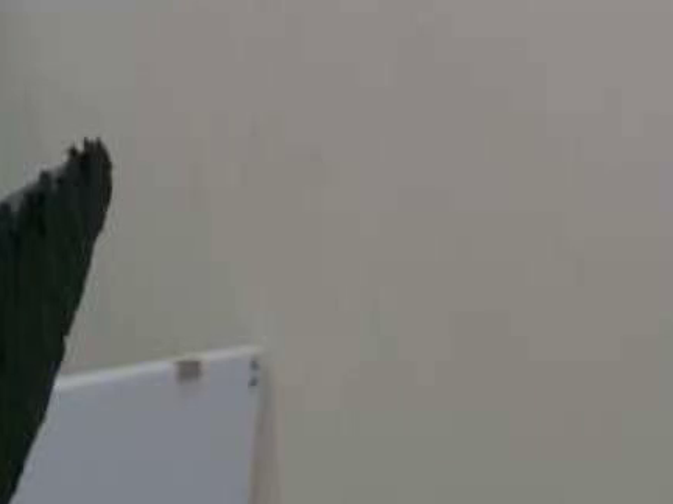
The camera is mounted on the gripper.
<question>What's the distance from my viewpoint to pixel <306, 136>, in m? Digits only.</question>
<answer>1.093</answer>
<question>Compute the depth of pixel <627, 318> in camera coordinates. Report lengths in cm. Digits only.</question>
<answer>87.0</answer>
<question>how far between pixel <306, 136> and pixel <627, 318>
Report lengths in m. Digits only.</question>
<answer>0.477</answer>
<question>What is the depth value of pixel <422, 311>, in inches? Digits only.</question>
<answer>39.5</answer>
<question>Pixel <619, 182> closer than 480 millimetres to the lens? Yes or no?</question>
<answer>no</answer>
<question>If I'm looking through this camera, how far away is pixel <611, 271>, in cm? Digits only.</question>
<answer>87.8</answer>
